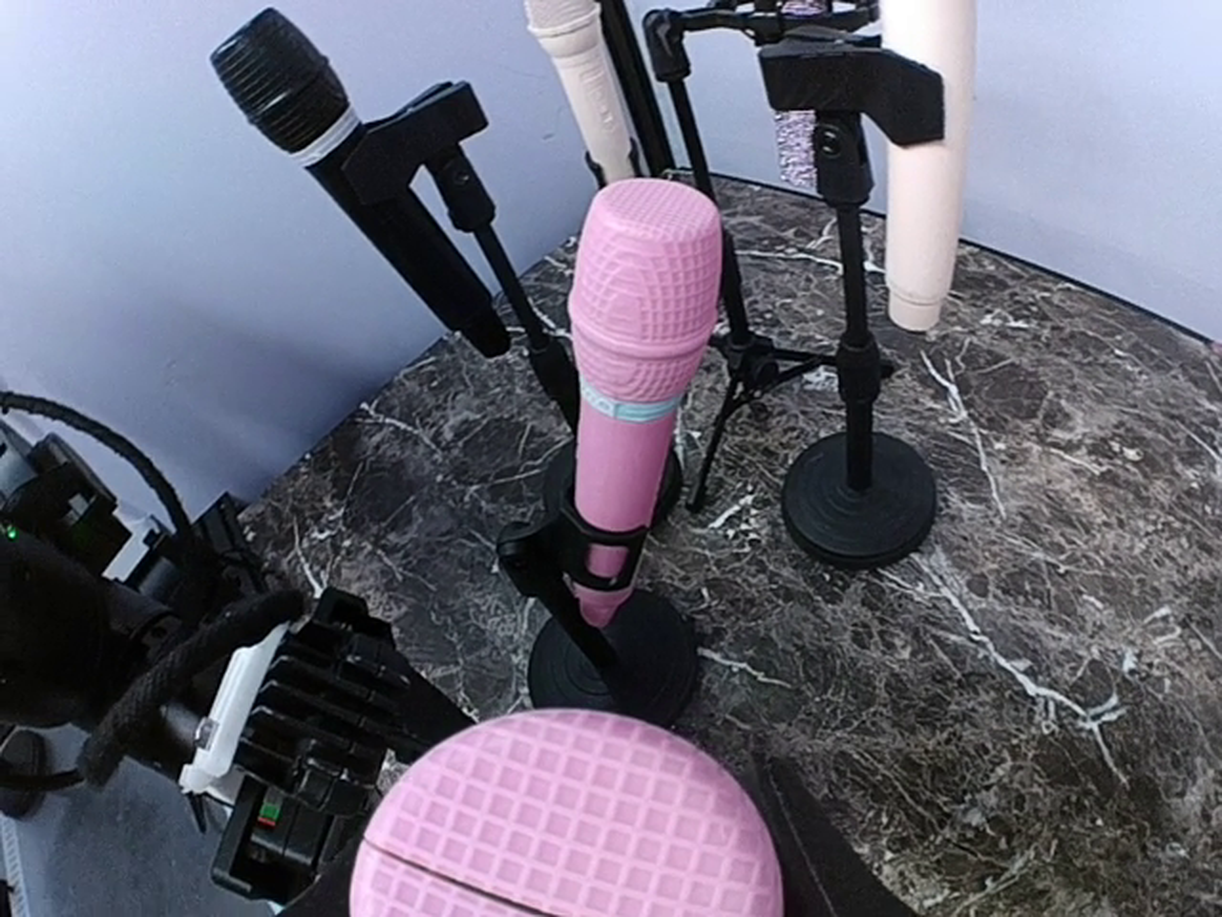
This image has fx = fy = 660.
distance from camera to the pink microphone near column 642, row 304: 17 centimetres.
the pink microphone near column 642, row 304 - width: 4 centimetres.
